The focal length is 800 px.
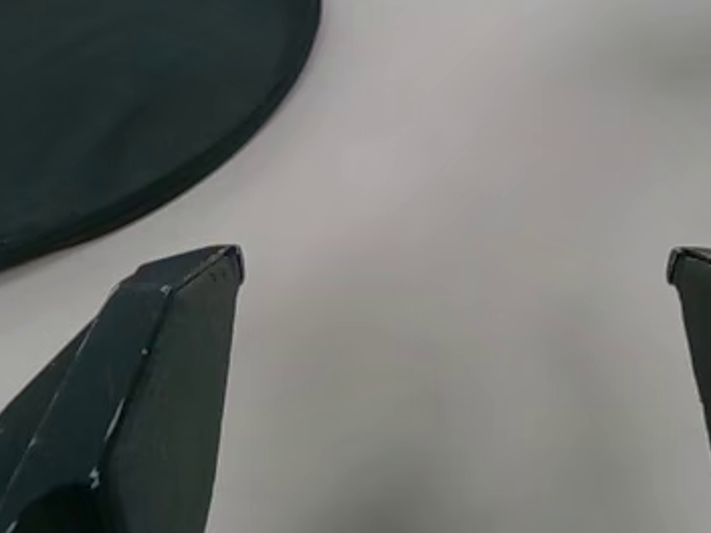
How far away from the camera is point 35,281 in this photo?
0.204m

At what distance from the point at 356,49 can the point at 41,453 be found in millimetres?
203

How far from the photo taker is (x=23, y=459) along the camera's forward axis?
0.208 ft

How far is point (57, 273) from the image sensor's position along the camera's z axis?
0.673 ft

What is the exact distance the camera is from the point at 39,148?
0.230 metres

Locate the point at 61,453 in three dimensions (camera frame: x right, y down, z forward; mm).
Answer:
(-22, 14, 63)

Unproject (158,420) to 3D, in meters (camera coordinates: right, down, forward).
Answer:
(-0.017, 0.013, 0.071)

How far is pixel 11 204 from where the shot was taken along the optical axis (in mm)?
216

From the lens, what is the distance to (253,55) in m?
0.243

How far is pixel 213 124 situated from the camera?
22.6 centimetres

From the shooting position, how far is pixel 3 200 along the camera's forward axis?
0.712 ft

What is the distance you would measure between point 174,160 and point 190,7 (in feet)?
0.245

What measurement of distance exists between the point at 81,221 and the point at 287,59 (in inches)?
3.04

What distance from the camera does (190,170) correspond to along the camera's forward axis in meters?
0.215

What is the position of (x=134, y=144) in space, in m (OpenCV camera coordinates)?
(-0.062, -0.035, 0.225)
